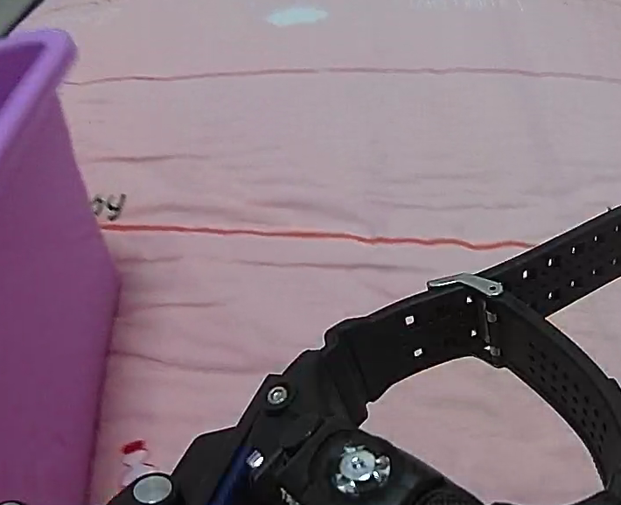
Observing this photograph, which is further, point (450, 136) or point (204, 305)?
point (450, 136)

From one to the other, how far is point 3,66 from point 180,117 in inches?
9.69

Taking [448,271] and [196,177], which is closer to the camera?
[448,271]

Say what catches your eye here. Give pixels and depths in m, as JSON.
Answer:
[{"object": "pink bedspread", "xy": [443, 101], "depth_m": 0.497}]

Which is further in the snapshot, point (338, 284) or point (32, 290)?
point (338, 284)

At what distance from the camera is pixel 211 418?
308 millimetres

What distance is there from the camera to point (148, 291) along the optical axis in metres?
0.379

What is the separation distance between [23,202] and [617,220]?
253 mm

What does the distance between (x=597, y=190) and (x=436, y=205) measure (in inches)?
5.52

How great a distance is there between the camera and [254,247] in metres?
0.393

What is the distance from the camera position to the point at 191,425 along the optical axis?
0.306 metres

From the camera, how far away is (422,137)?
0.462m

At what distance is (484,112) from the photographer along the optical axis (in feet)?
1.566

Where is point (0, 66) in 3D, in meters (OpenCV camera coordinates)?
(-0.202, -0.111, 0.283)

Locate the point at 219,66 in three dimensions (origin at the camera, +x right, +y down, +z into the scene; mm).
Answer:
(-111, -207, 582)

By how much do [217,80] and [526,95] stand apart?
328 mm

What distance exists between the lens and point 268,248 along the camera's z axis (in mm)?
390

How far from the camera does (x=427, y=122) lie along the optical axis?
1.555ft
